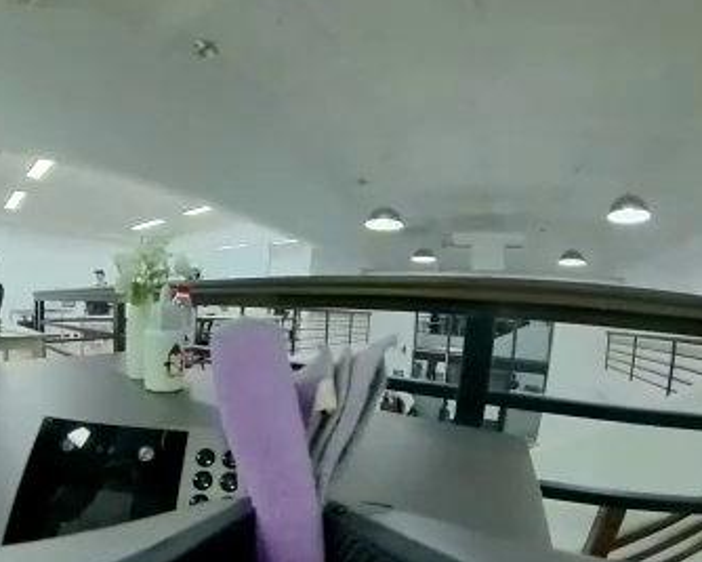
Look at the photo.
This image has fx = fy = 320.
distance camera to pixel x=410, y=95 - 3.5 m
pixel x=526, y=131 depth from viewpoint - 3.8 m
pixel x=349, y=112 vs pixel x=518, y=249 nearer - pixel x=349, y=112
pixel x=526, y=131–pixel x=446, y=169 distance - 1.3 m
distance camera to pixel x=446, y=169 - 4.9 m
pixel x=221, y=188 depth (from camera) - 3.7 m
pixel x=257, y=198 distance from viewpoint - 4.3 m
